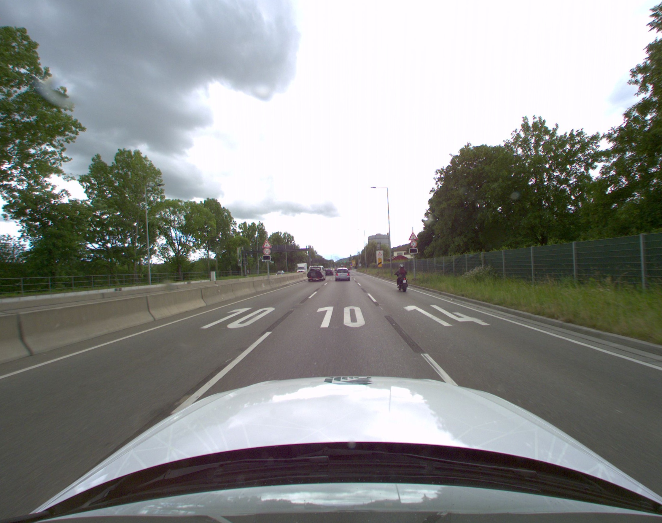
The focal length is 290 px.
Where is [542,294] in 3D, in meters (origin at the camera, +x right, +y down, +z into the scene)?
(6.93, 1.06, 9.08)

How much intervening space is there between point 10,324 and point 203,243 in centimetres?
6081

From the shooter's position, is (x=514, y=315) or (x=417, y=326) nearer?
(x=417, y=326)

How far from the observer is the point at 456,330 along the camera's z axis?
21.4 feet

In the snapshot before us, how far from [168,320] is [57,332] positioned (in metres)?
2.88

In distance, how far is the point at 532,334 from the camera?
236 inches

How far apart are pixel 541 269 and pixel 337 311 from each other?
9784mm

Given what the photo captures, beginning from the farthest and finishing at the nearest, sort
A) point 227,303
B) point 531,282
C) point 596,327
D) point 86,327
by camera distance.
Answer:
point 227,303 > point 531,282 > point 86,327 > point 596,327

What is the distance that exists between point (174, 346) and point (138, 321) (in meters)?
3.61

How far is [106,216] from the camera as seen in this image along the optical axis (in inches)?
1374

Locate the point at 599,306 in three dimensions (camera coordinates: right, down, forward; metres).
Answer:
(6.61, 1.09, 6.73)

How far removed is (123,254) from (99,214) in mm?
10003

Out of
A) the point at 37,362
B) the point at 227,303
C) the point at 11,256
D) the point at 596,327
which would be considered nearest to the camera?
the point at 37,362

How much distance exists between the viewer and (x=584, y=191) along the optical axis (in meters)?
21.2

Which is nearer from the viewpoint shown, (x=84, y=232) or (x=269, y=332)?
(x=269, y=332)

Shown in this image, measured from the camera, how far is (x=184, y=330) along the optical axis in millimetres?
7426

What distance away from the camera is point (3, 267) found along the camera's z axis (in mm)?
27763

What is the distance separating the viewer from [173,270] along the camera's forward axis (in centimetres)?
5794

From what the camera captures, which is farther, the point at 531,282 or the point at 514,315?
the point at 531,282

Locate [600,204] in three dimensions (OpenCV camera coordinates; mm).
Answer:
(15904, -3323, 16261)

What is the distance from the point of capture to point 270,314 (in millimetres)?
9813

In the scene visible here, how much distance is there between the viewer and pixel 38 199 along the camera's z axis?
27085 millimetres

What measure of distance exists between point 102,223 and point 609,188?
44572 mm
